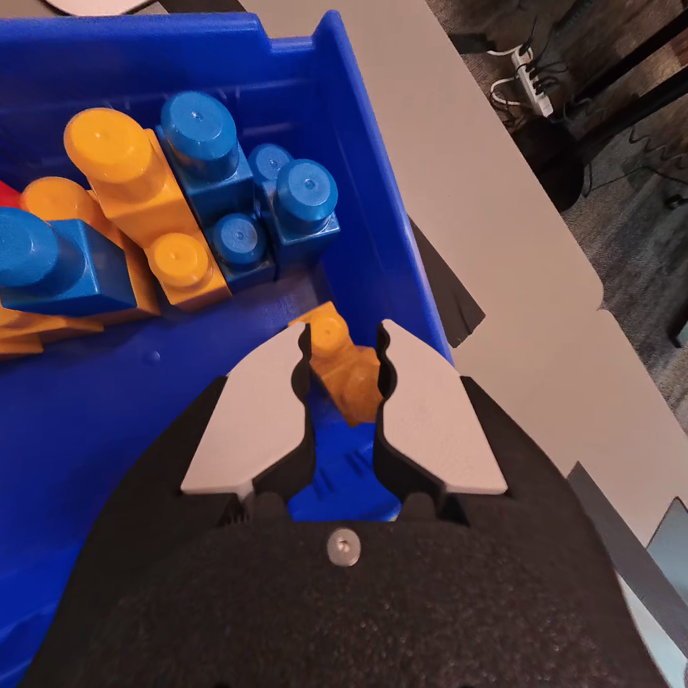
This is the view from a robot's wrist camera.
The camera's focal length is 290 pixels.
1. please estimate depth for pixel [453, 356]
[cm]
Somewhere near 26 centimeters.
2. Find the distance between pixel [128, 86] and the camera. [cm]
The depth is 11 centimeters.
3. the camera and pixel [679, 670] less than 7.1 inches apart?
No
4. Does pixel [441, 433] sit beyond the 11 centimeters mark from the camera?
No
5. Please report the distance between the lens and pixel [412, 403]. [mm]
Its depth is about 83 millimeters.
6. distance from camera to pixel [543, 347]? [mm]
I'd estimate 294 millimeters.
